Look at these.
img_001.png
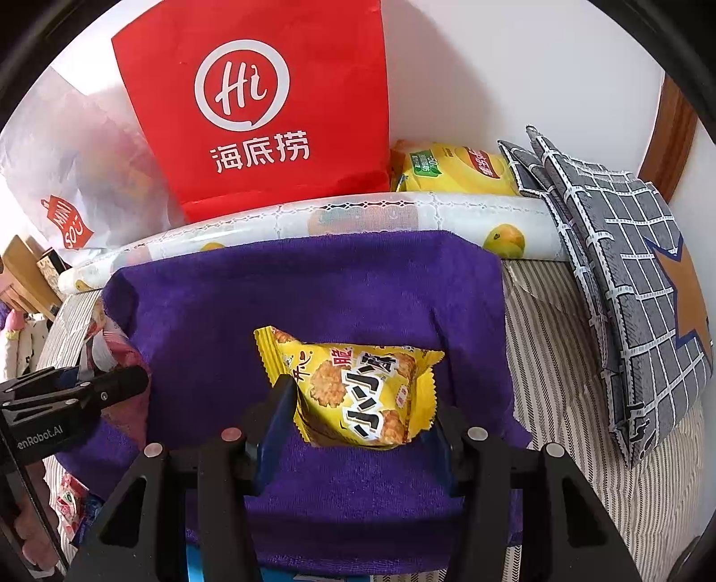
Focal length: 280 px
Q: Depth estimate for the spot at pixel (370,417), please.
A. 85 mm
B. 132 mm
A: A
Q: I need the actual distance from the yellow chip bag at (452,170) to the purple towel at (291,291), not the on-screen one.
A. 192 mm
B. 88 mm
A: A
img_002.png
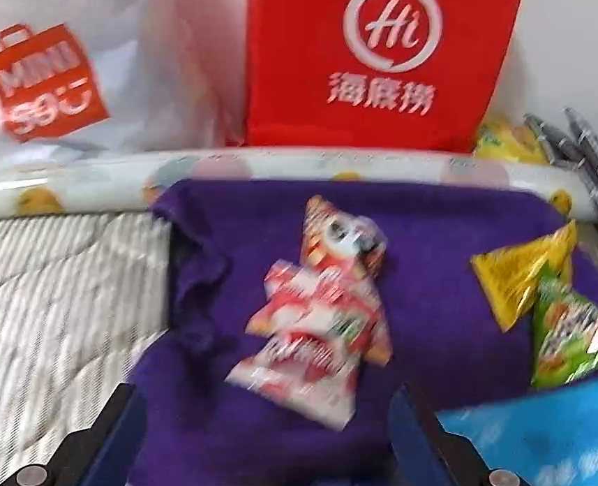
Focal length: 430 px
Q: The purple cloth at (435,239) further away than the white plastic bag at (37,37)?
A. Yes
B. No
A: A
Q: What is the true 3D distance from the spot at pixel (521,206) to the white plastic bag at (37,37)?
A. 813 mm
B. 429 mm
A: B
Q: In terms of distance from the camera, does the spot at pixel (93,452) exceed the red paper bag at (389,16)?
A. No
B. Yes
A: A
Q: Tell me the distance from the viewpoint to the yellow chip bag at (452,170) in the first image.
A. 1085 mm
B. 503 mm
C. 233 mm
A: C
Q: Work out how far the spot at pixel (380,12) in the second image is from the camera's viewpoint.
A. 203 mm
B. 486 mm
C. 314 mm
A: C
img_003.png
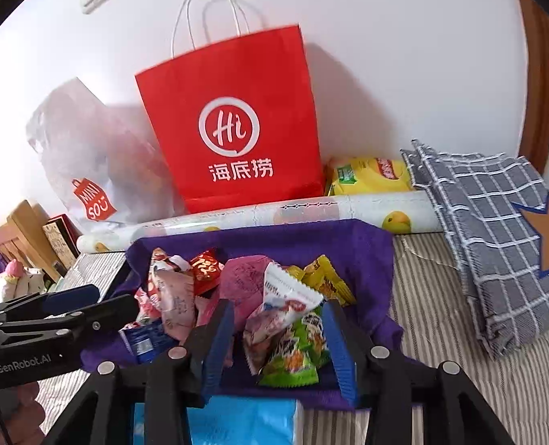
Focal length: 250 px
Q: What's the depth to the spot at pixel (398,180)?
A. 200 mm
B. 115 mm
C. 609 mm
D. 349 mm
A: D
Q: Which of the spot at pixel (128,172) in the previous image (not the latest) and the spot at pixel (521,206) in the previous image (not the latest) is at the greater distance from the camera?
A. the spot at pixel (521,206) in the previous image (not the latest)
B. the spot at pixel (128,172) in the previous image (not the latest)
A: A
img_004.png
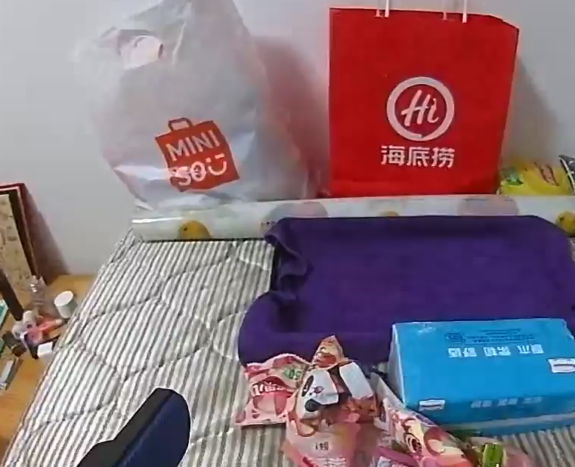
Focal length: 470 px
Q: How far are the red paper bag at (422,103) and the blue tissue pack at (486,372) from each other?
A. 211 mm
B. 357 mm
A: B
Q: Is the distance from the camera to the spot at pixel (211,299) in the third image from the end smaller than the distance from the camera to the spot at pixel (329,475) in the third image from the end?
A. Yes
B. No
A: B
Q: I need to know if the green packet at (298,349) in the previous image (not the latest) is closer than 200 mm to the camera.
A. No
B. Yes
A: B
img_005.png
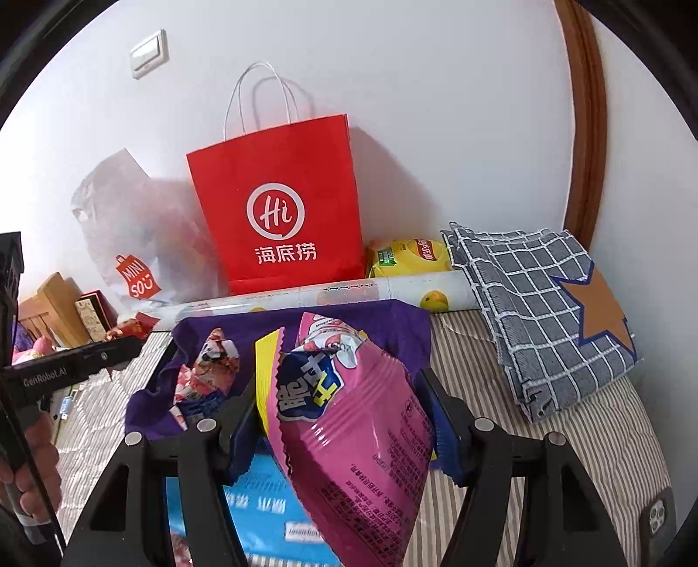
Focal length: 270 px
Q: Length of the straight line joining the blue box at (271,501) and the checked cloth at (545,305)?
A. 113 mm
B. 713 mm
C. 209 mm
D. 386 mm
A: D
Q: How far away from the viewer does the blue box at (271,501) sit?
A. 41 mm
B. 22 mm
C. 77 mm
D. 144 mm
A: D
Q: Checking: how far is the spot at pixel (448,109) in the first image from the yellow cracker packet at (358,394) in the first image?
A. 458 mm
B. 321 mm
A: B
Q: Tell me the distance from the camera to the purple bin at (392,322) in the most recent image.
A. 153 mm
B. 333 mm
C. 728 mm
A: B
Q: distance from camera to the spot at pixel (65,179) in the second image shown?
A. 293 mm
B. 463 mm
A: A
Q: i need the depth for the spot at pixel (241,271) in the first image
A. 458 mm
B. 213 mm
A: B
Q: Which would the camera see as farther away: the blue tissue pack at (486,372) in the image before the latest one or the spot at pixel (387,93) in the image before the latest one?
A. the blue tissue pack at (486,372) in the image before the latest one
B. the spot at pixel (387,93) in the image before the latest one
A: B
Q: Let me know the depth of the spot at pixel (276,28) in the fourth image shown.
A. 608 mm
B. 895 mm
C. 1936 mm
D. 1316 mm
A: A
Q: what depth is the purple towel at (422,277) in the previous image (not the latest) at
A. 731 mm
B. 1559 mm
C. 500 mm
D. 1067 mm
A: C
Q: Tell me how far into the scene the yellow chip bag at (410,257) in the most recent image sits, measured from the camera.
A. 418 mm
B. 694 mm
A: A
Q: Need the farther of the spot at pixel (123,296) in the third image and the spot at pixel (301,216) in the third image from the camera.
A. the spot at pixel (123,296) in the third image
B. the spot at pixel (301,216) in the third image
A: B
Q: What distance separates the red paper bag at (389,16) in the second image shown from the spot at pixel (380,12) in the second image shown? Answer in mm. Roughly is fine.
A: 9 mm
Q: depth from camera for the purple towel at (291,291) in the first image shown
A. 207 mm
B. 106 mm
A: A
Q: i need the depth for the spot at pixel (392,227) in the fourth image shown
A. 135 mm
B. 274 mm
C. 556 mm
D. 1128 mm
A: C
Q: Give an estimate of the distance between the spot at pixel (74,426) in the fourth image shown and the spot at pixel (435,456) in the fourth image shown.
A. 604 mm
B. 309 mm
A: B
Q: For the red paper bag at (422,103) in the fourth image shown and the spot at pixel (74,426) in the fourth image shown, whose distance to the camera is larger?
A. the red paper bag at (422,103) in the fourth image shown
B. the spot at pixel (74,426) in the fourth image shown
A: A
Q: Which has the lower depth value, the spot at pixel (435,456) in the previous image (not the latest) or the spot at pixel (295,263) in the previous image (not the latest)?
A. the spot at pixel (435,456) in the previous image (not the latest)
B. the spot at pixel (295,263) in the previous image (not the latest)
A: A
